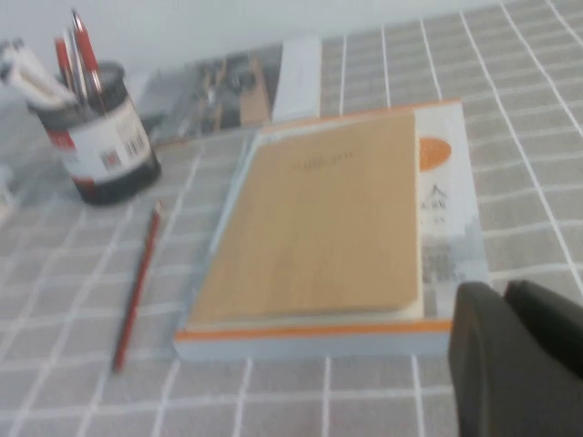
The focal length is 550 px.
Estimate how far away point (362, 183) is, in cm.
39.2
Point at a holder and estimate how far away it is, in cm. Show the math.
Pixel: (105, 145)
Edges: (61, 160), (137, 117)
Span in pixels = √((137 - 61)² + (160 - 117)²) = 87 px
Actual span ≈ 7.9 cm
Depth = focal length × actual span / span in pixels = 550 × 7.9 / 87 = 49.9 cm
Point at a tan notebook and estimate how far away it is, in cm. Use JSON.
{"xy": [319, 223], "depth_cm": 36.9}
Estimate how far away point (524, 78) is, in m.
0.516
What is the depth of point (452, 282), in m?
0.315
